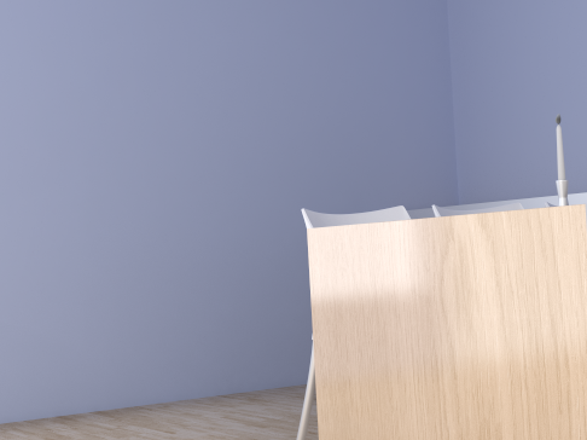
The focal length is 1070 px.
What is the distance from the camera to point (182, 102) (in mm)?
5002

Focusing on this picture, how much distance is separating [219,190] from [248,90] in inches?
20.6

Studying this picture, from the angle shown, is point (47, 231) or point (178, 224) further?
point (178, 224)

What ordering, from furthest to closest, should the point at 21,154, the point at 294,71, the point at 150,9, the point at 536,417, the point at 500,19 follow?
the point at 500,19
the point at 294,71
the point at 150,9
the point at 21,154
the point at 536,417

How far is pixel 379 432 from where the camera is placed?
9.84 ft

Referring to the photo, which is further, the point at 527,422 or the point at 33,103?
the point at 33,103

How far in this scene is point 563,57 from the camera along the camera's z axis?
5432 mm

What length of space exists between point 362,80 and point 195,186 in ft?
3.89

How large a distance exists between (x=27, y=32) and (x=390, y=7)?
2095mm

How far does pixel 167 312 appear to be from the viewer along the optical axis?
488 centimetres

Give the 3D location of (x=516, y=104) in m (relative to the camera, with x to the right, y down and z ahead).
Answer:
(1.13, -0.59, 5.67)

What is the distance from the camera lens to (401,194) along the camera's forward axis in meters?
5.77

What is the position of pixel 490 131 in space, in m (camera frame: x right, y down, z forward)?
(1.03, -0.47, 5.81)

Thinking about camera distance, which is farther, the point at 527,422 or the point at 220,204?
the point at 220,204

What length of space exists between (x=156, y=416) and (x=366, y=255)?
175cm

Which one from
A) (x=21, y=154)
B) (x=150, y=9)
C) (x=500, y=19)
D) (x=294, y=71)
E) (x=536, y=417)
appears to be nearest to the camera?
(x=536, y=417)

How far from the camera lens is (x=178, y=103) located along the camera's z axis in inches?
196

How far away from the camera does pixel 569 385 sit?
2.48 metres

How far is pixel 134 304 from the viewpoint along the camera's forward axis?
188 inches

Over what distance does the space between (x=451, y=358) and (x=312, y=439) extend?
109cm

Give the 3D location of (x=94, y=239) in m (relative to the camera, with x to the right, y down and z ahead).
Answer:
(-0.88, 0.09, 4.68)

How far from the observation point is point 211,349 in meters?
5.01

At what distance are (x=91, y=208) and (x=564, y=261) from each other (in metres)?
2.66
